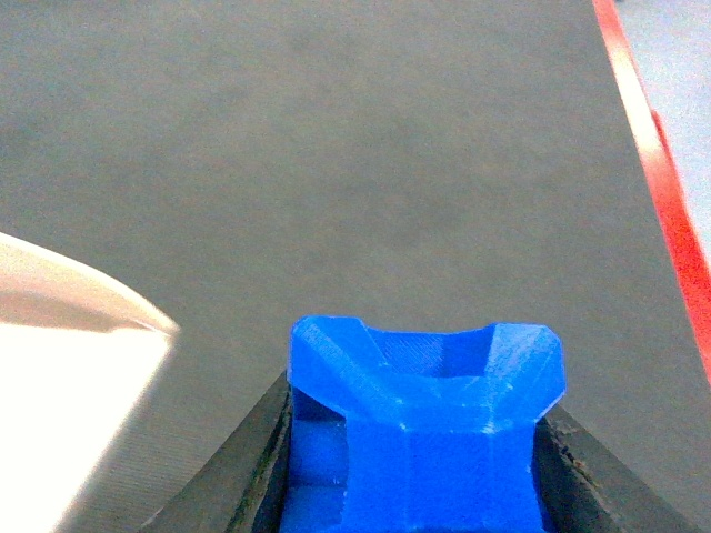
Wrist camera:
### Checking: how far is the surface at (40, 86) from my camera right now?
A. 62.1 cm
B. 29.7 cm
A. 62.1 cm

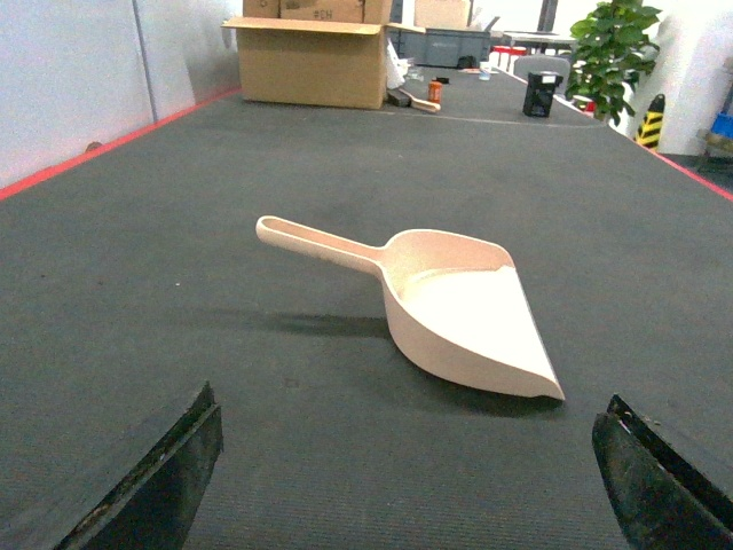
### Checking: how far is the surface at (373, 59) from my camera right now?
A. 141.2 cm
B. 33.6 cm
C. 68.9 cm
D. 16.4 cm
A. 141.2 cm

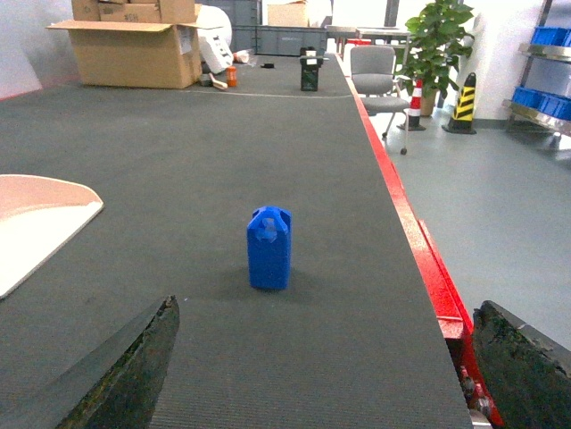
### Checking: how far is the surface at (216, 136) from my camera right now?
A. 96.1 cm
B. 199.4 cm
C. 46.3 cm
A. 96.1 cm

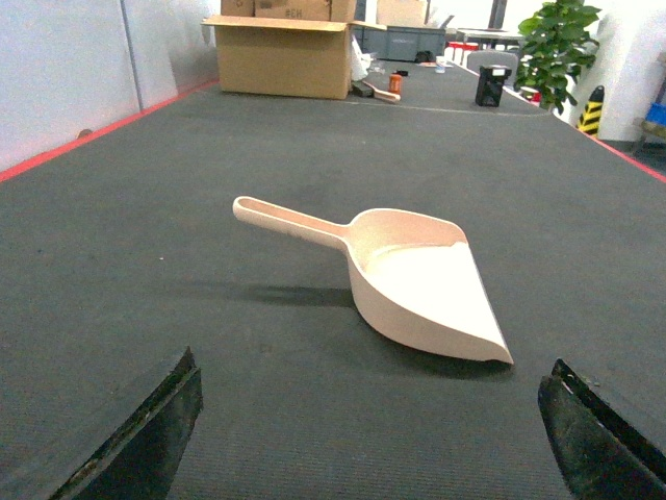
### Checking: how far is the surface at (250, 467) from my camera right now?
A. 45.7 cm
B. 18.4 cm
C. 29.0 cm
C. 29.0 cm

